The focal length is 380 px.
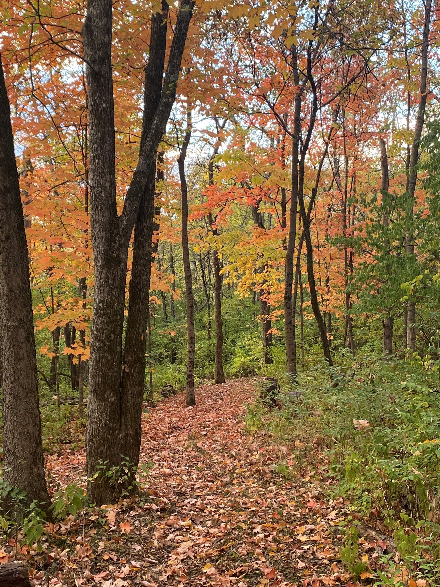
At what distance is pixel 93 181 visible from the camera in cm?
461

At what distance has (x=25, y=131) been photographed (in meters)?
6.30

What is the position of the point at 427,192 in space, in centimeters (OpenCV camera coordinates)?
(363, -178, 677)

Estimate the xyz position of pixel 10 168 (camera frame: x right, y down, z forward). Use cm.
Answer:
(-220, -131, 391)

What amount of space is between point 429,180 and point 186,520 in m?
5.93

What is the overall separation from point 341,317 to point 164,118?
503 inches

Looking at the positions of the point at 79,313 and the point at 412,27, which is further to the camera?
the point at 412,27

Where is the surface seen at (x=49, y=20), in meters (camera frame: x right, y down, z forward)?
(-2.53, -4.05, 5.50)

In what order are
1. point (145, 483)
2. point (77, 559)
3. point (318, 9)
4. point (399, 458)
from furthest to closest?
point (318, 9), point (145, 483), point (399, 458), point (77, 559)

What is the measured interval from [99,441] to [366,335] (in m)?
15.1

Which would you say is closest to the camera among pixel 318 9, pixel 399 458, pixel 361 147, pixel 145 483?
pixel 399 458

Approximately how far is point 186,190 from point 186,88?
224 inches

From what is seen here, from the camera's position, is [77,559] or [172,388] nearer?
[77,559]

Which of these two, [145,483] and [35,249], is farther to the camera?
[35,249]

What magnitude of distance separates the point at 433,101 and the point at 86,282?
44.2 feet

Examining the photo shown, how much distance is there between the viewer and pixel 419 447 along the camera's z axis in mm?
3796

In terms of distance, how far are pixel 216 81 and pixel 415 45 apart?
3.86 m

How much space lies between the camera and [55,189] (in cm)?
685

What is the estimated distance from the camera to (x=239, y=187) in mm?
12075

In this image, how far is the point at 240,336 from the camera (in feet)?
72.3

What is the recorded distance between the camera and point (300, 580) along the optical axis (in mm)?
3229

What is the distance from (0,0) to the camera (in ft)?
16.8

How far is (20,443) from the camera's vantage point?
157 inches
